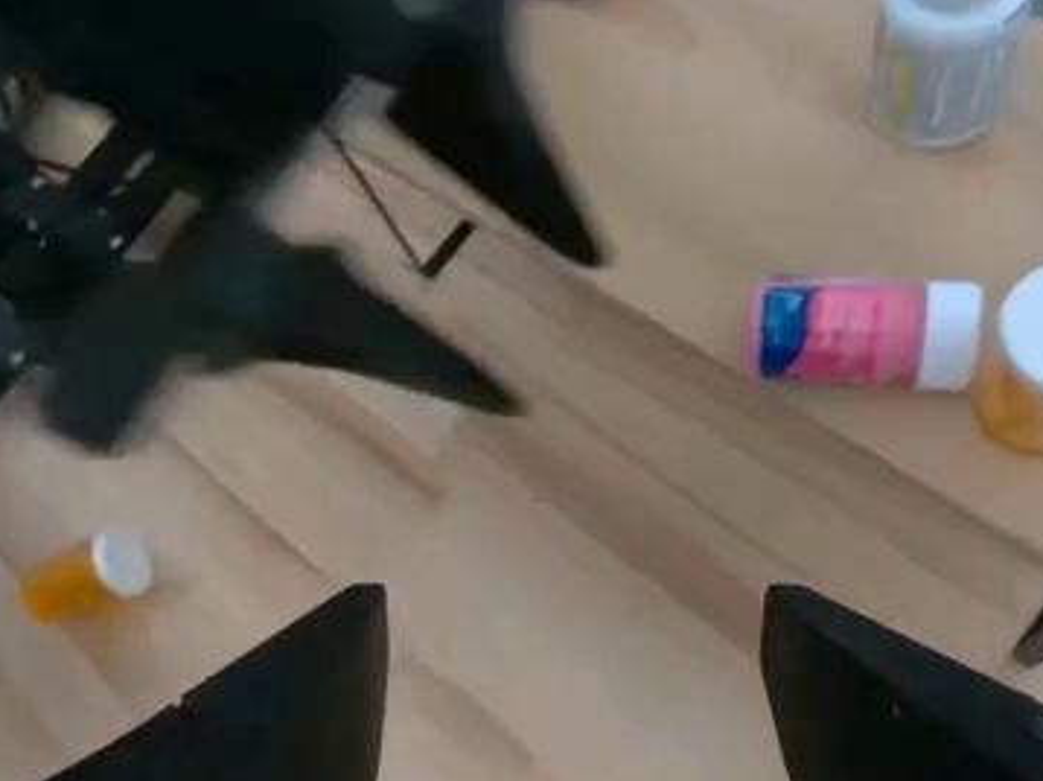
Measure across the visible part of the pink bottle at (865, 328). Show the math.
True size: about 3.6 cm
Endpoints: (864, 384), (867, 282)
Apparent size = sqrt((867 - 864)^2 + (384 - 282)^2) = 102 px
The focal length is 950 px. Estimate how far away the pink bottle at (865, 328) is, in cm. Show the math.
Distance = focal length * true size / apparent size = 950 * 3.6 / 102 = 33.5 cm
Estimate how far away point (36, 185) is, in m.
0.691
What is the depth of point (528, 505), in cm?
54.2
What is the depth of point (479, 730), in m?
0.507
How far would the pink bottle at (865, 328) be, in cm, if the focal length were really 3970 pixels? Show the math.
Distance = focal length * true size / apparent size = 3970 * 3.6 / 102 = 140.1 cm
